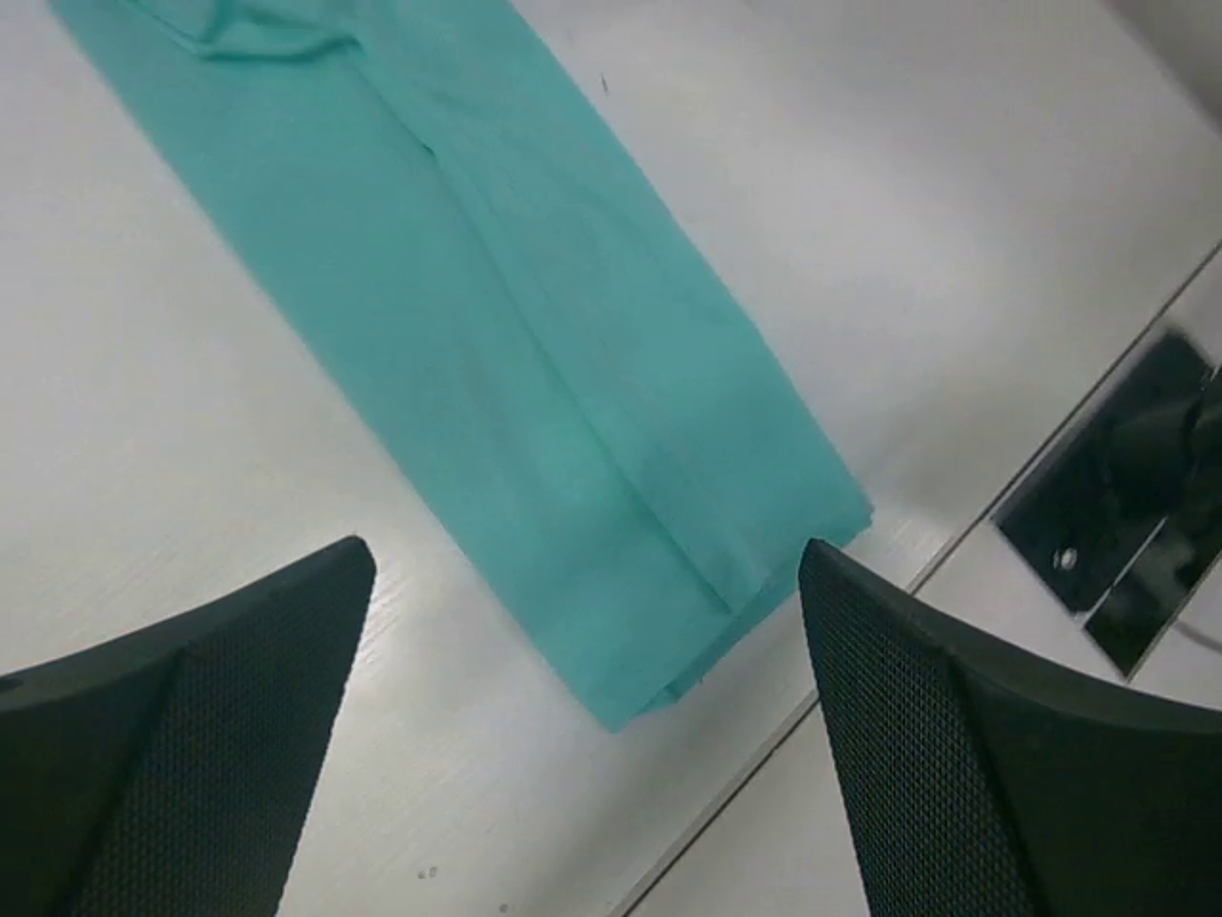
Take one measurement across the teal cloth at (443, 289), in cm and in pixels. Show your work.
Actual size ≈ 20.7 cm
Opposite edges: (333, 374), (623, 152)
Apparent size = √((623 − 333)² + (374 − 152)²) = 365 px
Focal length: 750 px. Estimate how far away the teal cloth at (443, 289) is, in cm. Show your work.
Distance = focal length × actual size ÷ apparent size = 750 × 20.7 ÷ 365 = 42.5 cm
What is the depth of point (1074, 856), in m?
0.062
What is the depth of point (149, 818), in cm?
7.8
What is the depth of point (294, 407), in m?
0.375
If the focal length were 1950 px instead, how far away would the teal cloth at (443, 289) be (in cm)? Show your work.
Distance = focal length × actual size ÷ apparent size = 1950 × 20.7 ÷ 365 = 110.6 cm
